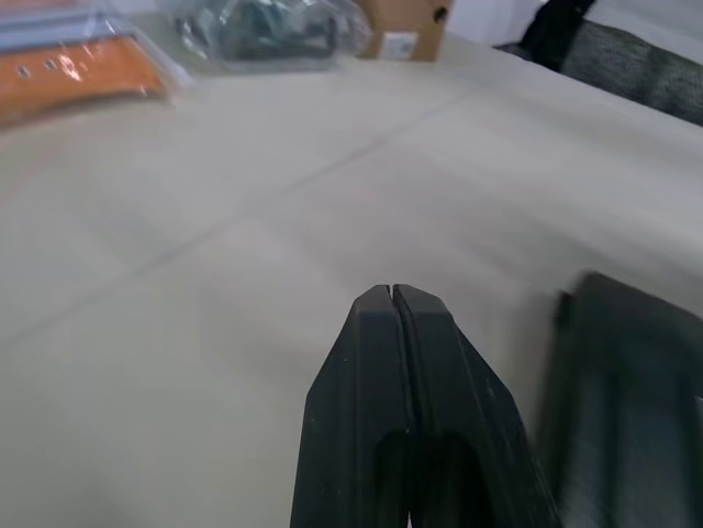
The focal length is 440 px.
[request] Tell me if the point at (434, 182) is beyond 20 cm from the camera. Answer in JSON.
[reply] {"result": true}
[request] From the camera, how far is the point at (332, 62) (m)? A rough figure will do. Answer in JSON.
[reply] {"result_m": 0.49}
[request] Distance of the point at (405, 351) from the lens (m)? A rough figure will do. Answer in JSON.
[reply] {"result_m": 0.07}
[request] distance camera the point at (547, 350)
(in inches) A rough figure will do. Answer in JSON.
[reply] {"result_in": 9}
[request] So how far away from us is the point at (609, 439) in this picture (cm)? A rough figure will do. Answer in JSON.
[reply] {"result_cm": 19}
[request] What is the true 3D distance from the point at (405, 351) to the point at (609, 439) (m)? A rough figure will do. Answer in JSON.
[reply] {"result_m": 0.17}
